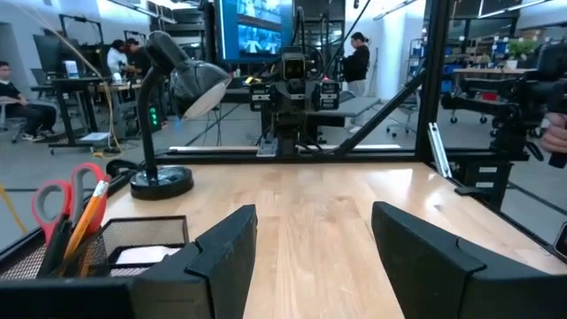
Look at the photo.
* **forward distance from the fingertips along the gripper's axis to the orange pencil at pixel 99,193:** 13.8 centimeters
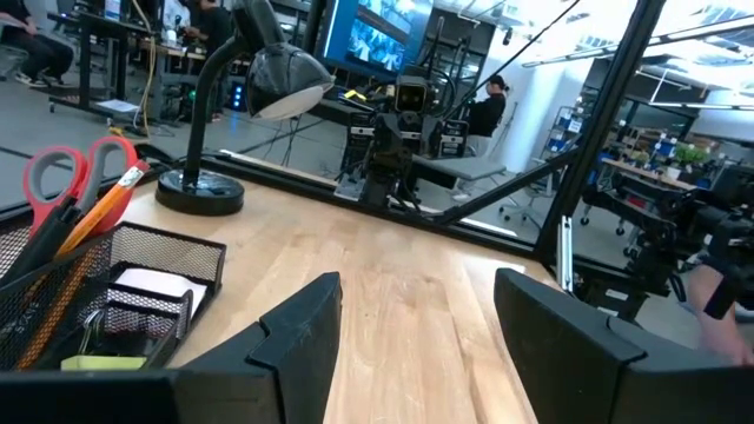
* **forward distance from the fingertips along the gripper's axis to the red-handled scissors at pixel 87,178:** 16.3 centimeters
